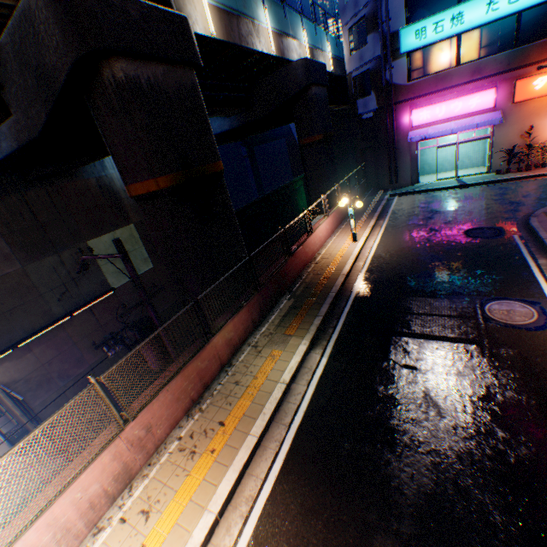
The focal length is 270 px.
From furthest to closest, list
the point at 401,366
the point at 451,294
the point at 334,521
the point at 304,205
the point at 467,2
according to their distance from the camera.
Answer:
the point at 304,205 > the point at 467,2 > the point at 451,294 > the point at 401,366 > the point at 334,521

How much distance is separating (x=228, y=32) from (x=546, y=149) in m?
19.0

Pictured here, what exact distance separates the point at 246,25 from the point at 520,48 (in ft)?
50.2

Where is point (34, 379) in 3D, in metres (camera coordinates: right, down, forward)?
(-11.23, 4.96, 12.86)

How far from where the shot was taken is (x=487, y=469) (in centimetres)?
431

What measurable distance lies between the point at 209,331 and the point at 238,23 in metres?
13.1

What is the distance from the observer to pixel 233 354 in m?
7.91

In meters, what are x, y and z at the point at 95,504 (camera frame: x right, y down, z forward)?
(-3.07, 3.99, 4.71)

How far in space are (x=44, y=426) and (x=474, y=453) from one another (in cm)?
682

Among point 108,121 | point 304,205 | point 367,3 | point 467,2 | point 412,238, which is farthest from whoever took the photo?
point 304,205

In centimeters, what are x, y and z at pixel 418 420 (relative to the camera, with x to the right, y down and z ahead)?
(278, 282, 526)

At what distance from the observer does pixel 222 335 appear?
7500mm

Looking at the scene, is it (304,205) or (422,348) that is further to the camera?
(304,205)

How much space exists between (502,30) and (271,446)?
24.1 meters

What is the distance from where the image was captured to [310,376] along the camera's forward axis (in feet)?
22.5

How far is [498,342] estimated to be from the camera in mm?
6414

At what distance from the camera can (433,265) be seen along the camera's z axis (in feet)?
33.4

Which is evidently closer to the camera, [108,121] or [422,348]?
[422,348]

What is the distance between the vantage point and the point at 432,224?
13.7 m

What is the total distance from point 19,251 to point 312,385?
1420 cm

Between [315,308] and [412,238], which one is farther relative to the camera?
[412,238]

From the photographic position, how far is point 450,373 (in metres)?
5.98

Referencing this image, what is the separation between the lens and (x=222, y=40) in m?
10.9
